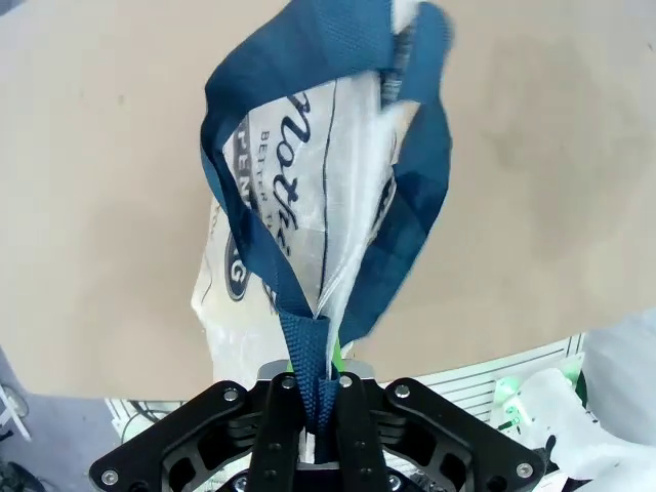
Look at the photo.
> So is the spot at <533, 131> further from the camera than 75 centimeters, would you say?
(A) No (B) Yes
A
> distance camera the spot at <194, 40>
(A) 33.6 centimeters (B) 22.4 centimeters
A
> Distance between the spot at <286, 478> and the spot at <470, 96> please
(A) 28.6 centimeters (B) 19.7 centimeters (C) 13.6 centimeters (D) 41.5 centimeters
D
